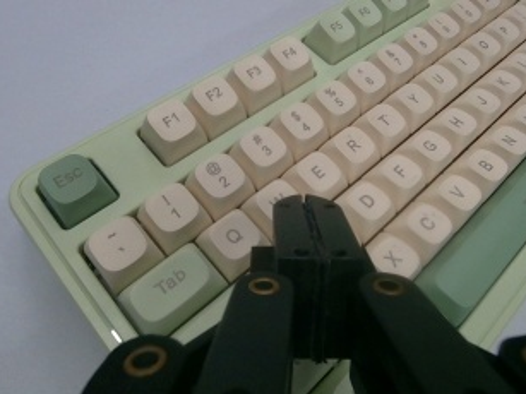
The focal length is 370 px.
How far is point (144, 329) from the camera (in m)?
0.103
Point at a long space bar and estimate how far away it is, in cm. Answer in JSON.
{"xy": [513, 206], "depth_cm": 13.1}
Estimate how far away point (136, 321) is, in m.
0.104
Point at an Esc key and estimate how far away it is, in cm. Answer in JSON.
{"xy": [76, 187], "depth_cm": 11.3}
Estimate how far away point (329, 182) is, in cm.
12.9
